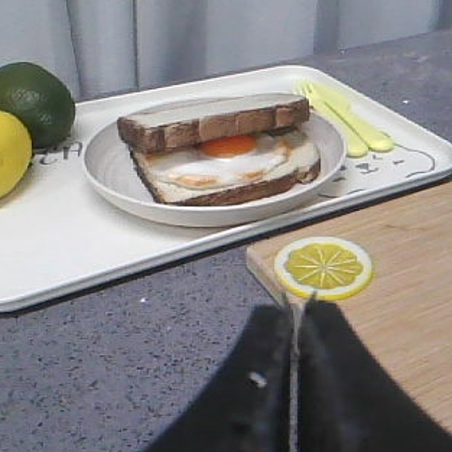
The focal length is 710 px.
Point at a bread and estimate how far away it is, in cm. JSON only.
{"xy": [185, 123], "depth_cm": 49.3}
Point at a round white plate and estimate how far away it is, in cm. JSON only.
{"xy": [109, 165], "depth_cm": 56.3}
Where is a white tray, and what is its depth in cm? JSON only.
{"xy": [51, 241], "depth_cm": 47.3}
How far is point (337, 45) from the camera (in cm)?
86.5
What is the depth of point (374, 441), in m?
0.075
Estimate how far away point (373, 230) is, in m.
0.464
